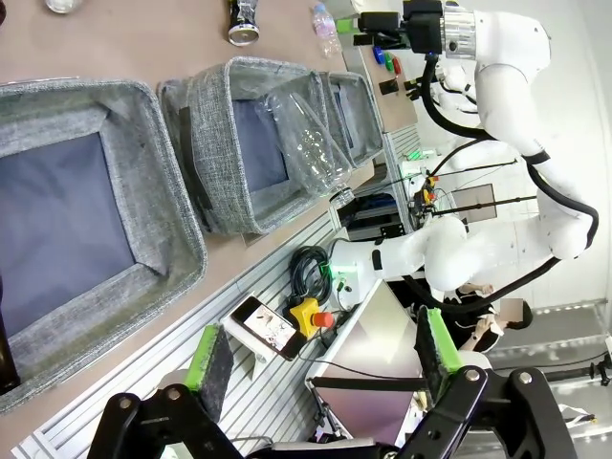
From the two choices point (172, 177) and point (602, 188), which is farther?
point (602, 188)

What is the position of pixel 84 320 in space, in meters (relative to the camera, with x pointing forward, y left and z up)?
(0.289, 0.223, -0.086)

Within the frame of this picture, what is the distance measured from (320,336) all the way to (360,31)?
0.751 m

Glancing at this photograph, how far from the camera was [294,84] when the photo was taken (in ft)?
1.936

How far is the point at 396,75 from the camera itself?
7.042 feet

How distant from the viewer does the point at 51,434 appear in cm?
32.1

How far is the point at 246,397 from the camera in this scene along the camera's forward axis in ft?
2.170

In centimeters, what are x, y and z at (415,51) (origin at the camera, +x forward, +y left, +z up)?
(48.1, -17.1, 29.2)

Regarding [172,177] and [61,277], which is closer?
[61,277]

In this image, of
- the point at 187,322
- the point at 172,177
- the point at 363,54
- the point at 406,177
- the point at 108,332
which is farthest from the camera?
the point at 406,177

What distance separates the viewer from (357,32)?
493mm

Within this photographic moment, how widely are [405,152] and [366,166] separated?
47.59 inches

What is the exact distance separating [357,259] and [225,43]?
65.3 centimetres

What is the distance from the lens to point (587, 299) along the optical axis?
2828mm

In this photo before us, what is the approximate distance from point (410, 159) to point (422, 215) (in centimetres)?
37.8

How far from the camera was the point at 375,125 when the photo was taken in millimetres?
956

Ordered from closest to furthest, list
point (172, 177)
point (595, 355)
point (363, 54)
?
point (172, 177) → point (363, 54) → point (595, 355)

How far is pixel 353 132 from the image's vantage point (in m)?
0.943

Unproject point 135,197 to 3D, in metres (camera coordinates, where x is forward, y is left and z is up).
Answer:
(0.362, 0.197, 0.043)

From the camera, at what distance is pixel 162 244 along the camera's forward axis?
37.7cm

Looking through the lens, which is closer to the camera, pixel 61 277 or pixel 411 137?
pixel 61 277

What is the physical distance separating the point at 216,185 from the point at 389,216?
201.4cm

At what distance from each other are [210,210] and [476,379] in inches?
15.25
